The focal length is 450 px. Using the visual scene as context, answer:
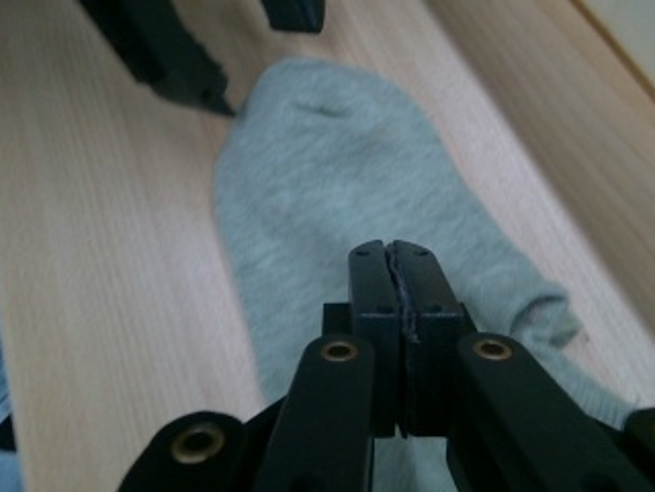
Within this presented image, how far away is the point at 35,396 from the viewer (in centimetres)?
13.5

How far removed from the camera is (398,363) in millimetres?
64

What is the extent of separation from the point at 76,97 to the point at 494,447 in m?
0.180

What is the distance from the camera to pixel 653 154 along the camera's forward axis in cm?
12.8

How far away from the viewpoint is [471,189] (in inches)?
5.22

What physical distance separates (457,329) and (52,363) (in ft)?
0.421

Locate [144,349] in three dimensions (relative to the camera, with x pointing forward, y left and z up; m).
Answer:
(0.134, 0.054, -0.031)

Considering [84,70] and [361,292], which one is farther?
[84,70]

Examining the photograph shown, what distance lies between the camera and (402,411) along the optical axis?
68 mm

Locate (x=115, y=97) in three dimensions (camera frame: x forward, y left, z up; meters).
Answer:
(0.164, 0.077, 0.054)

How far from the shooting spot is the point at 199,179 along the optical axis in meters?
0.148

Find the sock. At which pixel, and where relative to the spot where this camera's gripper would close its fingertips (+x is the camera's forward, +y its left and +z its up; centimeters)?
(326,195), offset (1.0, 1.4, 2.2)

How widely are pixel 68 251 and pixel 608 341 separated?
164 mm

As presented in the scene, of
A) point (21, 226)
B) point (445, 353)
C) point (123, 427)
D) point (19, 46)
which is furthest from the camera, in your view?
point (19, 46)

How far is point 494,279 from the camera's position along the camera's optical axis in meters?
0.107

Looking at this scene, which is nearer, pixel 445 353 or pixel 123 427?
pixel 445 353

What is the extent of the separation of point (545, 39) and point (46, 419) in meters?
0.196

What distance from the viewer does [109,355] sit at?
13.5cm
